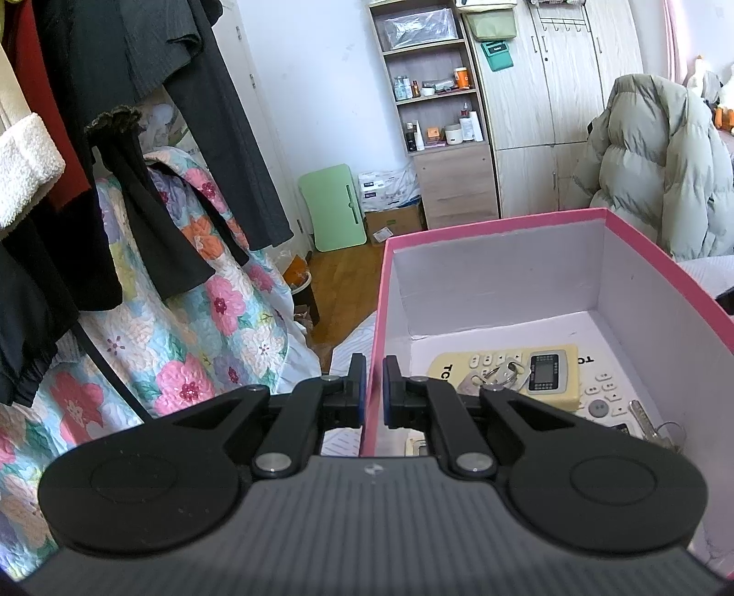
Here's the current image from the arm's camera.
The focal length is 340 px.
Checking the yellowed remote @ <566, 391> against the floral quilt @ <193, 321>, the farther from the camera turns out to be the floral quilt.
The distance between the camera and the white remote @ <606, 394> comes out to 8.2 inches.
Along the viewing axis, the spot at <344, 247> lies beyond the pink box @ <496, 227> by 89.9 inches.
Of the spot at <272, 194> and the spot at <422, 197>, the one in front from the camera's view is the spot at <272, 194>.
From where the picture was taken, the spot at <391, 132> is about 82.3 inches away.
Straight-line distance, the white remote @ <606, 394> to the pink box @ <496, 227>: 6.5 inches.
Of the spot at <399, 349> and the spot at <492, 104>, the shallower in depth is the spot at <399, 349>.
